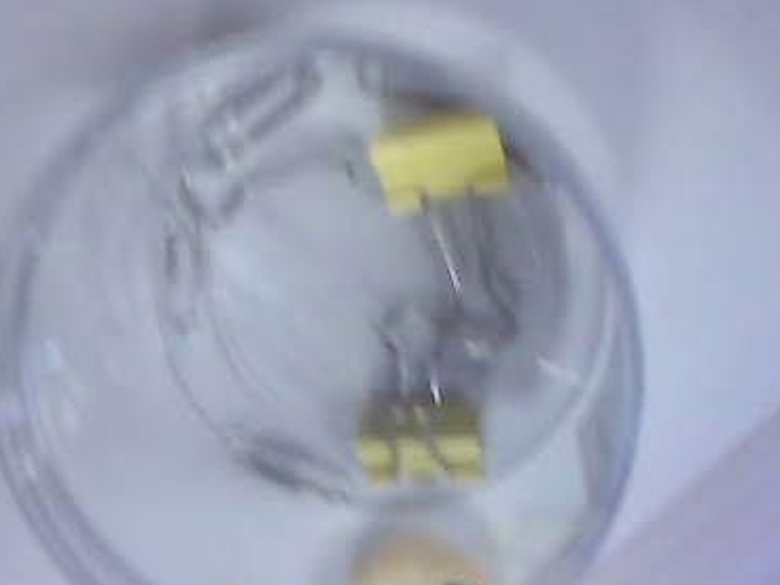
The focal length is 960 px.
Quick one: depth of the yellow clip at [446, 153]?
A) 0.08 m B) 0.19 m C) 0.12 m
B
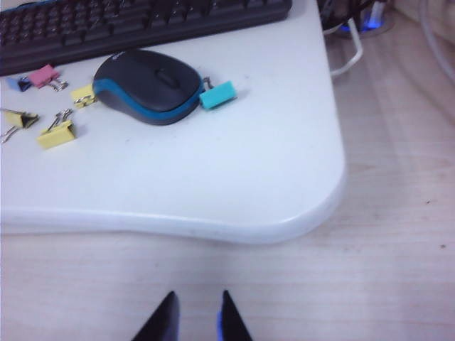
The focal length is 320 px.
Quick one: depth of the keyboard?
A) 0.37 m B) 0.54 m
A
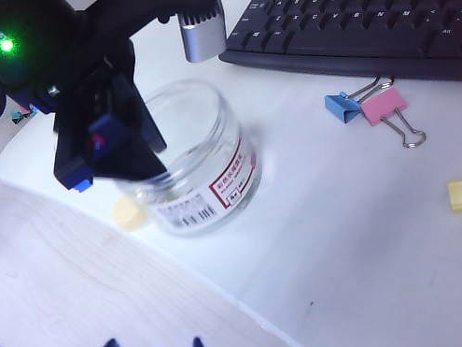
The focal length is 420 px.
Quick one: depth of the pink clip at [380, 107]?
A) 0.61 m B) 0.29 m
B
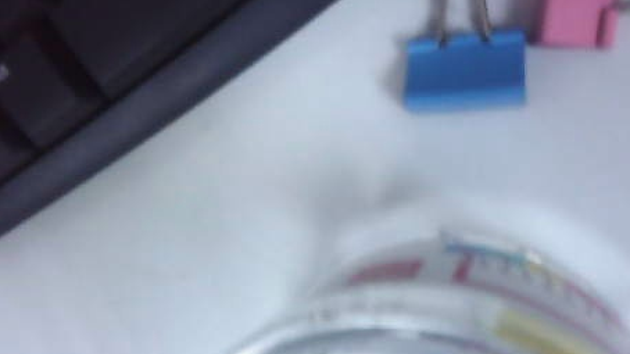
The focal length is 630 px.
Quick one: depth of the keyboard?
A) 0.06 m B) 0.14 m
B
